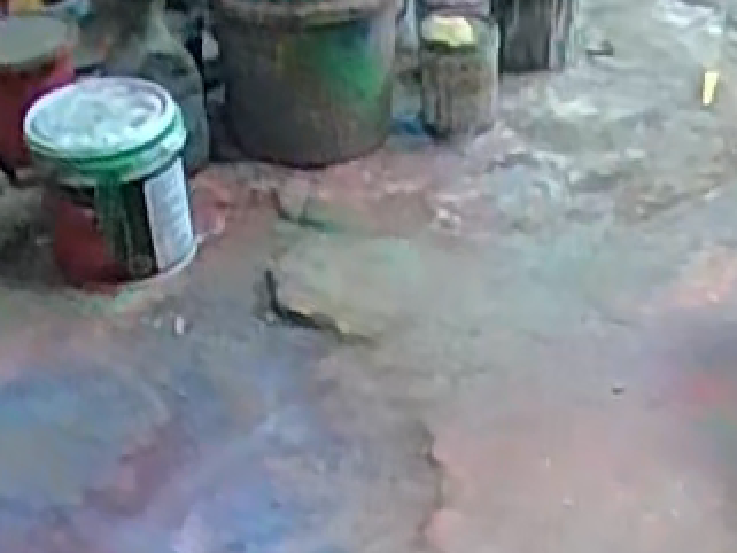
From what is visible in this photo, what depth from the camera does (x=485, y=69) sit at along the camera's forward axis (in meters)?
2.039

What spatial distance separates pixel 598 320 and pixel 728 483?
308 mm

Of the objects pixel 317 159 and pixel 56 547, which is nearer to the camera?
pixel 56 547

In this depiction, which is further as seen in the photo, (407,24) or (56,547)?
(407,24)

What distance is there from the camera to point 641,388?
1.499 metres

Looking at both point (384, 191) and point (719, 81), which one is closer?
point (384, 191)

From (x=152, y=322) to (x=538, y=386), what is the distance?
473 millimetres

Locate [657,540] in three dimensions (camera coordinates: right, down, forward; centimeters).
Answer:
(27.5, 25.1, 133.2)

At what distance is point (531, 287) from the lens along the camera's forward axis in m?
1.692

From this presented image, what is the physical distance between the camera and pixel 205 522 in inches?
55.38

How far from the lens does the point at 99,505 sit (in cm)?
141.8

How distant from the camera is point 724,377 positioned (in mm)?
1500

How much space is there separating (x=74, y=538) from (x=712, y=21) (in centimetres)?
155.6

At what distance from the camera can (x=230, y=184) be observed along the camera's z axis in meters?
1.912

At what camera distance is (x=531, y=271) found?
5.652ft

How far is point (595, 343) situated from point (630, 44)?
0.855 meters

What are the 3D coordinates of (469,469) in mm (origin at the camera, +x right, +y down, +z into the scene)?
(103, 197, 1431)

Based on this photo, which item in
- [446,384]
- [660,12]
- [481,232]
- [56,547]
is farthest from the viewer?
[660,12]

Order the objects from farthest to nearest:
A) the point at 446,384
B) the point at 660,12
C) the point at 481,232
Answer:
the point at 660,12 > the point at 481,232 > the point at 446,384

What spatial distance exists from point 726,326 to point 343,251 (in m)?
0.487

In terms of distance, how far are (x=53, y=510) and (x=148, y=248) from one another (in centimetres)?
40.5

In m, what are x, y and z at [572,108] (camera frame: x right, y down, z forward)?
(0.312, -0.256, 2.125)

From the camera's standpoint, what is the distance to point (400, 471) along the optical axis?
4.715ft
